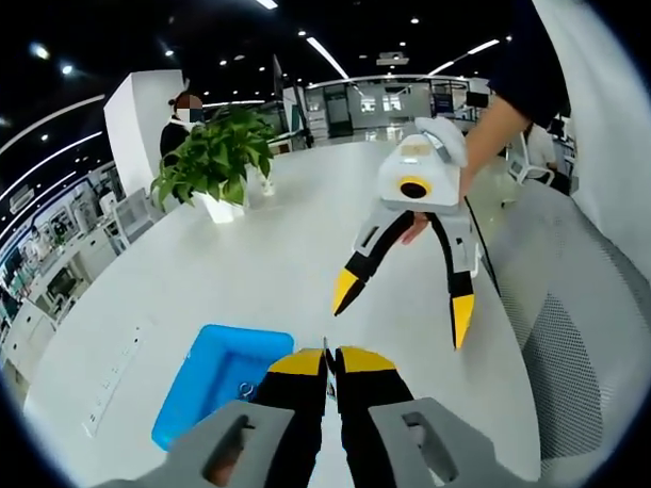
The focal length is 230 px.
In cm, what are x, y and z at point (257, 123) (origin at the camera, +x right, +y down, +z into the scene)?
(-18.8, -33.2, 53.6)

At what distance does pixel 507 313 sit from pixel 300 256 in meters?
0.364

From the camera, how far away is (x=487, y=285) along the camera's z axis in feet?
0.873

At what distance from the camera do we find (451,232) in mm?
187

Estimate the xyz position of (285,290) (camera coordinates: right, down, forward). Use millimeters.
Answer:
(-64, 73, 347)

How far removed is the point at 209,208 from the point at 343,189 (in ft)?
1.398

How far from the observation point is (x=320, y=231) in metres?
0.487

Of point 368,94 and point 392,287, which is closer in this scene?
point 392,287

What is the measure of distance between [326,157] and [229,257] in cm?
95.2

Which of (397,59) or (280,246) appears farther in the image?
(397,59)

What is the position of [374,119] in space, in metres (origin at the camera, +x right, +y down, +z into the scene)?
(1.294, -3.327, 5.282)

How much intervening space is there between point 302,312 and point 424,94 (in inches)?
254.36

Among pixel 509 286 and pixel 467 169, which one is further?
pixel 509 286

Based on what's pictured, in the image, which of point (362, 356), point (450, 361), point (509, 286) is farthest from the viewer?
point (509, 286)

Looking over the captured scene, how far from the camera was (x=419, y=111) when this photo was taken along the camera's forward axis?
487.3cm

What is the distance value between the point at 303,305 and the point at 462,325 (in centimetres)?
21.7

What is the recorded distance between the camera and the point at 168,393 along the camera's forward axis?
15.1cm

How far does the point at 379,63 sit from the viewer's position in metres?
4.057

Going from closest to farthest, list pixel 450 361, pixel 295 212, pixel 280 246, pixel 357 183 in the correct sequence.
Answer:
pixel 450 361 → pixel 280 246 → pixel 295 212 → pixel 357 183

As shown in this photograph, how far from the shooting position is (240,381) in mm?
214

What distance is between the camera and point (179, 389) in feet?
0.541

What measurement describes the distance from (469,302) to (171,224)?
101.2 cm

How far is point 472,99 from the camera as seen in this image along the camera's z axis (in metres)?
3.466
